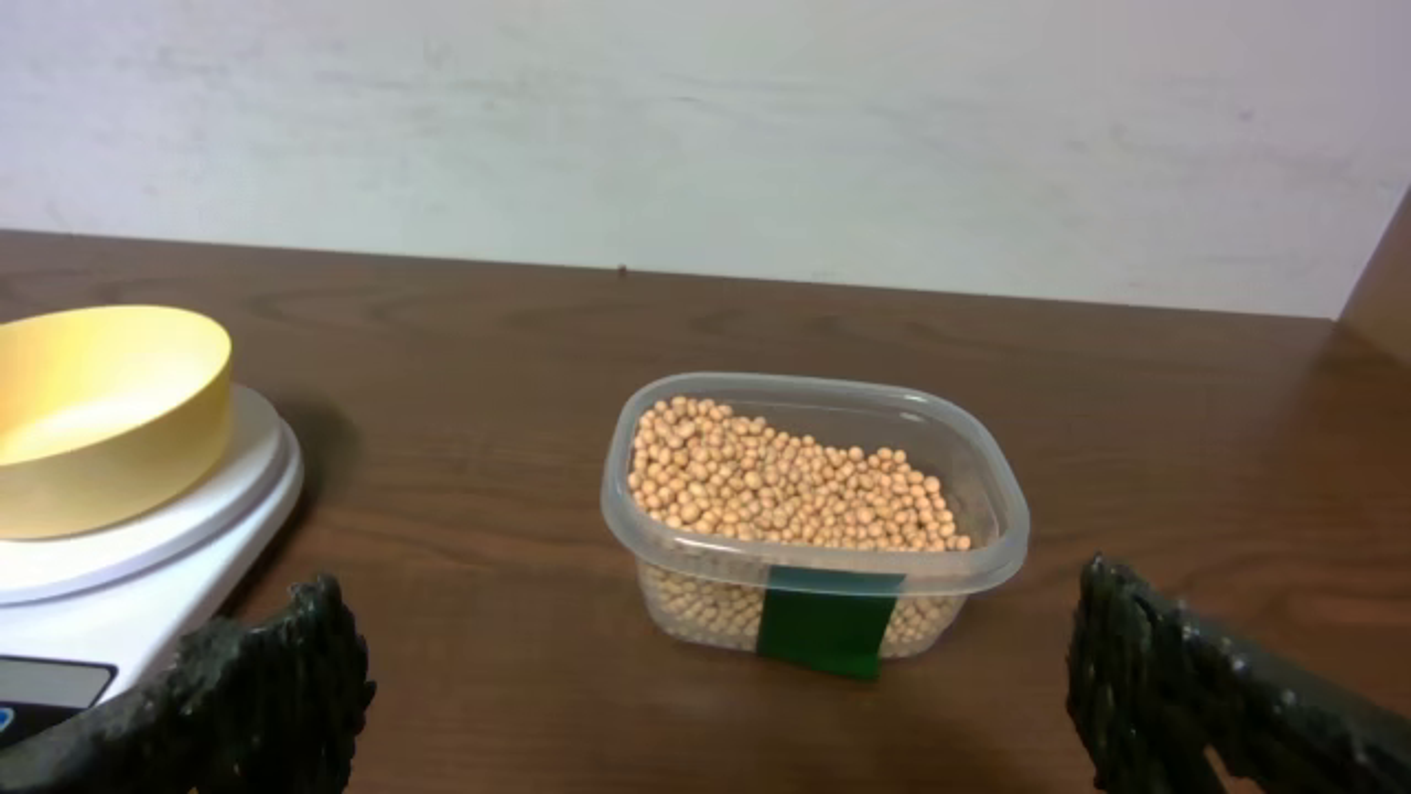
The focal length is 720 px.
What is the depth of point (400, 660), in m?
0.27
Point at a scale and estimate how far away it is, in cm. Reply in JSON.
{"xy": [115, 587], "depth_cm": 26.5}
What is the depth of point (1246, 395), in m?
0.50
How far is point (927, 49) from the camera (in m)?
0.52
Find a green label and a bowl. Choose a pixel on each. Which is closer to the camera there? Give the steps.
Green label: pixel (821, 627), depth ≈ 26.5 cm
Bowl: pixel (115, 371), depth ≈ 32.2 cm
Compare the depths: 26.5 < 32.2
Closer: green label
